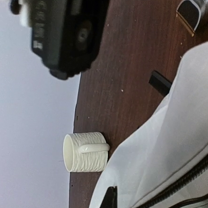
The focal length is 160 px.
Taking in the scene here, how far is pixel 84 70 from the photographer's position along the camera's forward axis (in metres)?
0.09

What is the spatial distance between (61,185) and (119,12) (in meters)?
0.71

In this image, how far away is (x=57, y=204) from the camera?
0.65 metres

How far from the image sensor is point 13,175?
544 millimetres

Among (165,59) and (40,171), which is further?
(40,171)

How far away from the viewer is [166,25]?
0.23m

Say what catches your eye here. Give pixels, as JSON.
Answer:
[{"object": "zip", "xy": [207, 164]}]

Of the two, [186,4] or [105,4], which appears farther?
[186,4]

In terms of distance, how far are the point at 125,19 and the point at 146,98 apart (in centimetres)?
21.6

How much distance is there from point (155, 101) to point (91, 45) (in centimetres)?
19.0

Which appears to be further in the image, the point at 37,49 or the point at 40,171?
the point at 40,171

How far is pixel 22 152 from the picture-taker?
21.82 inches

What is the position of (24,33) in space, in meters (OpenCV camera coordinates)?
(-0.291, -0.258, 0.497)

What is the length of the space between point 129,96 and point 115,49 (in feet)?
0.46

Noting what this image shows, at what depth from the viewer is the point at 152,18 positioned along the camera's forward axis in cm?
26.4

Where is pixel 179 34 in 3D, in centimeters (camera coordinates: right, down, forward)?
(11.3, -10.8, 20.9)

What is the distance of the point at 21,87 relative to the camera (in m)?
0.53

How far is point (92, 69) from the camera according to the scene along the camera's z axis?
49.1 cm
